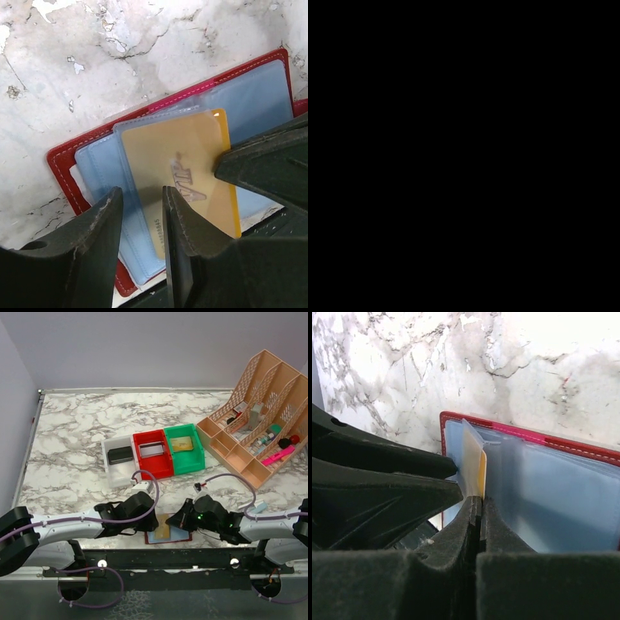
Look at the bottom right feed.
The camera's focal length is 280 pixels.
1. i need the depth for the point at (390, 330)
Approx. 25.8 cm.
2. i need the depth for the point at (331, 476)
Approx. 14.4 cm.
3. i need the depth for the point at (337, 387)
Approx. 45.9 cm.
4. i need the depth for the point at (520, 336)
Approx. 13.6 cm.
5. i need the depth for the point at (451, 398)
Approx. 19.9 cm.
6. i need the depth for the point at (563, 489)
Approx. 12.3 cm.
